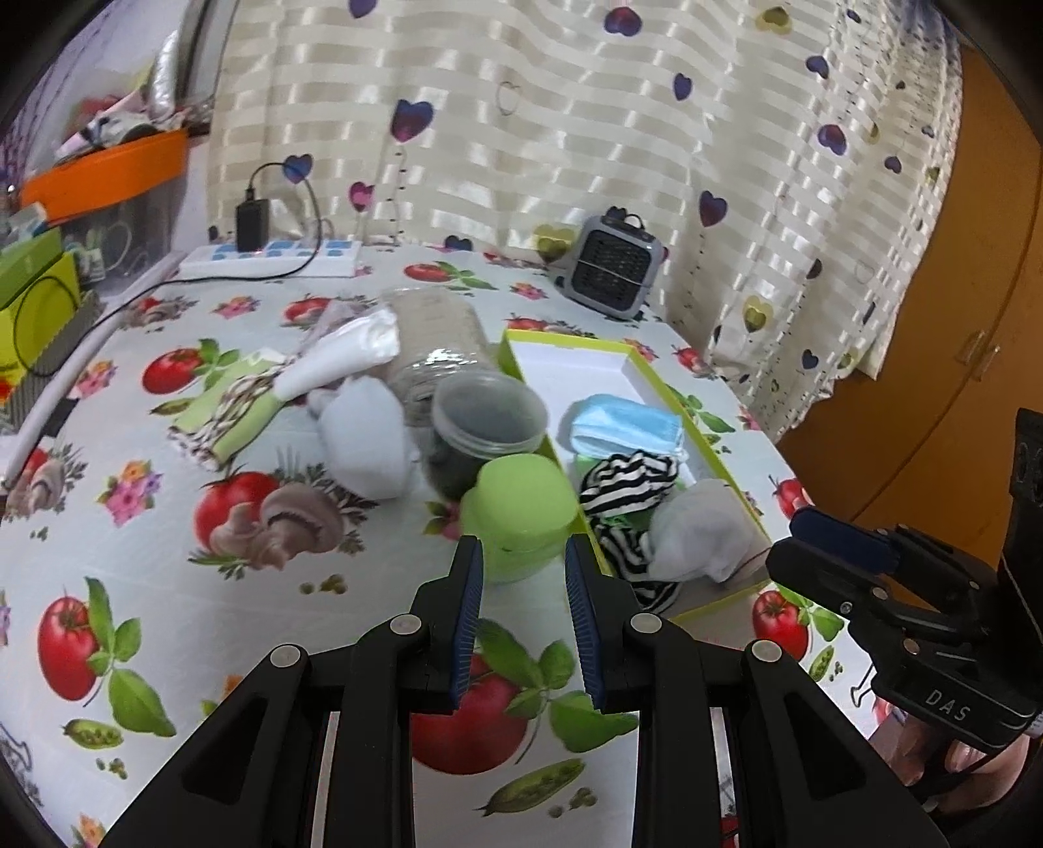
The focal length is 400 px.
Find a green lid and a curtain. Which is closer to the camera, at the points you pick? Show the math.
Green lid: pixel (521, 502), depth ~ 19.3 cm
Curtain: pixel (521, 130), depth ~ 44.9 cm
Comparison: 19.3 < 44.9
Closer: green lid
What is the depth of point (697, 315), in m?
0.664
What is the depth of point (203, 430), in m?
0.194
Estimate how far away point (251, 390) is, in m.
0.225
